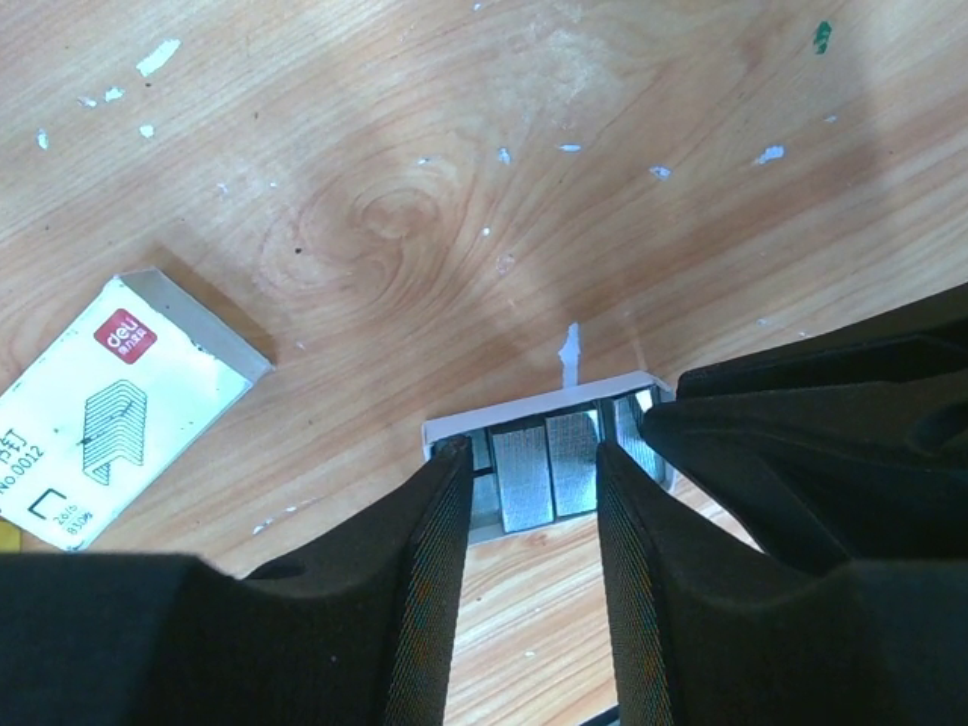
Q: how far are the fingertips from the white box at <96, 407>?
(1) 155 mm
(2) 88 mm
(2)
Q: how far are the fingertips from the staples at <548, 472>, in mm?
7 mm
